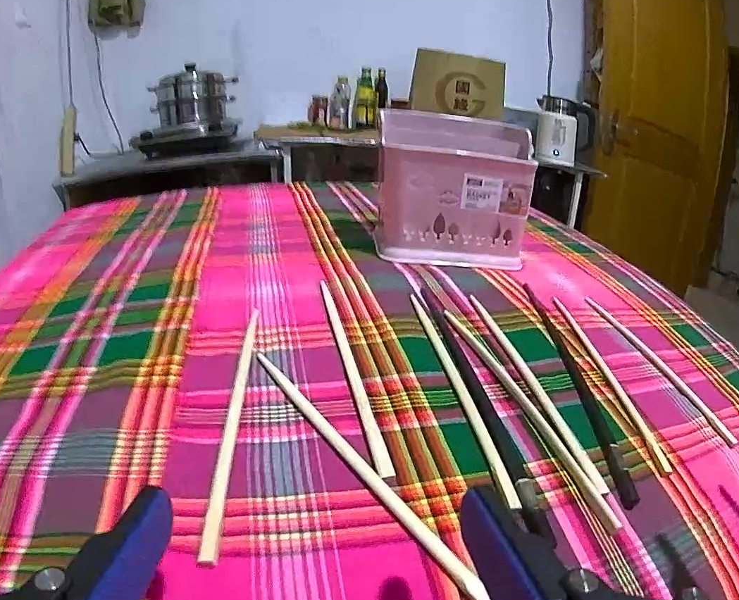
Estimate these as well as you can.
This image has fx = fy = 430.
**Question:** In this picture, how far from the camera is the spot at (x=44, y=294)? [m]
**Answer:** 0.320 m

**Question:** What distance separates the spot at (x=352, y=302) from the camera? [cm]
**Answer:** 32.1 cm

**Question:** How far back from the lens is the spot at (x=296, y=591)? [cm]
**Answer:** 12.5 cm

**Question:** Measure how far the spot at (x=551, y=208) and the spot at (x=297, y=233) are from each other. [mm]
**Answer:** 1503 mm

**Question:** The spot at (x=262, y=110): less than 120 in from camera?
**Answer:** Yes

